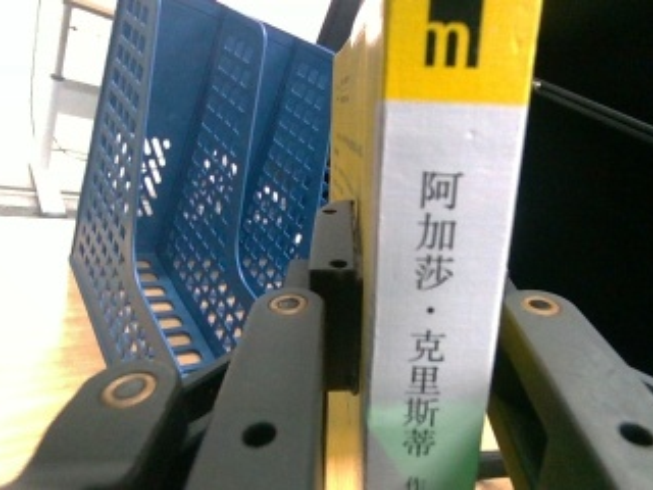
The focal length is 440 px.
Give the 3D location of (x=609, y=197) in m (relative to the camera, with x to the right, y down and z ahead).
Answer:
(0.776, -0.132, 1.152)

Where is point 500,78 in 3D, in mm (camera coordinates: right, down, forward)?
(22, -21, 55)

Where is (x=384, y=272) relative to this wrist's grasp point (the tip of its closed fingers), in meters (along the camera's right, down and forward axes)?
(-0.005, 0.009, -0.043)

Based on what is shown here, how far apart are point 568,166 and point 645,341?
1.710ft

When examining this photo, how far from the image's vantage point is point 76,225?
0.436 m

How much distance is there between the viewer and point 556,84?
1.226 m

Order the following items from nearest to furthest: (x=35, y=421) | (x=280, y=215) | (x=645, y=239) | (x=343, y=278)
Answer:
1. (x=343, y=278)
2. (x=35, y=421)
3. (x=280, y=215)
4. (x=645, y=239)

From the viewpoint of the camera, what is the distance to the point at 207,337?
1.371 feet

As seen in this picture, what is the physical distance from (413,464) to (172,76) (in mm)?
414

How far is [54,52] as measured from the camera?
1.527 metres

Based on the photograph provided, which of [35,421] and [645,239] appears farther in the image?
[645,239]

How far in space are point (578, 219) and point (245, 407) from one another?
137.0 cm

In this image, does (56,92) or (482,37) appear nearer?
(482,37)

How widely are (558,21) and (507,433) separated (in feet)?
4.837

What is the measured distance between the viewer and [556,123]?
122.9 cm

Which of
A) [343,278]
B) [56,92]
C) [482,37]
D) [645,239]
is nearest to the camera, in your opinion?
[482,37]

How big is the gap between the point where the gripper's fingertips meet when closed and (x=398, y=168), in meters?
0.048

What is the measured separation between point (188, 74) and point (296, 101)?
103 millimetres

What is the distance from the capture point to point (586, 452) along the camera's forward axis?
1.92 inches

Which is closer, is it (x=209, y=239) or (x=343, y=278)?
(x=343, y=278)

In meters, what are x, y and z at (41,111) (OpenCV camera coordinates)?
(-1.001, -0.473, 1.638)

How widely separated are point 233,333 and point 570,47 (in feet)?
4.221

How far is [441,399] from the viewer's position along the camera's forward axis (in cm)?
6.8

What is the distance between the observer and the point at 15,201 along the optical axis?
1545 millimetres

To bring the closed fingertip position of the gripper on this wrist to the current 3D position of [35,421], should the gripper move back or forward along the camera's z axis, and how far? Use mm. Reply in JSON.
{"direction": "forward", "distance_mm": 196}

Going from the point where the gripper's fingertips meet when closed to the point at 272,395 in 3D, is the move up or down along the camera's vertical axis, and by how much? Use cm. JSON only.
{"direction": "down", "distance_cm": 2.4}

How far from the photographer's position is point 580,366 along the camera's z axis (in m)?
0.060
